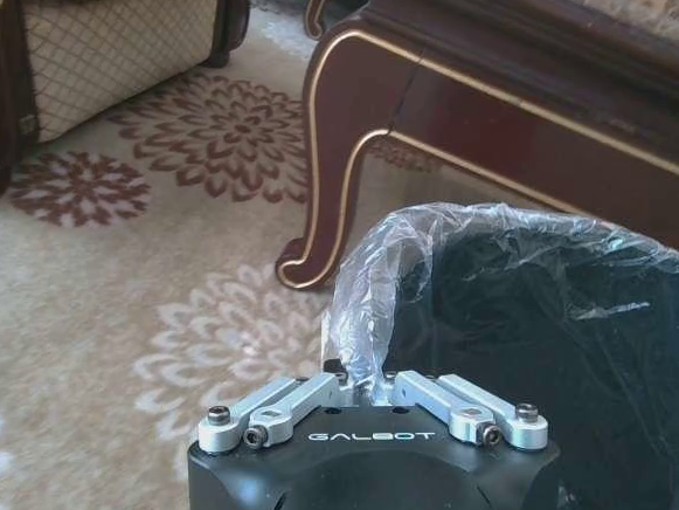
Input: For the point at (220, 240) and the point at (596, 36), whose distance to the camera is larger?
Output: point at (220, 240)
Input: I need to know which of the point at (53, 479) and the point at (103, 140) is farther from the camera.
Output: point at (103, 140)
Input: Depth of the point at (139, 425) from the viewer, in millimeters? No need to be exact. Just the number.
Output: 520
Input: How far from the camera would you say the point at (233, 241) is, in millimeters? No need to be exact. Just the number.
Output: 799
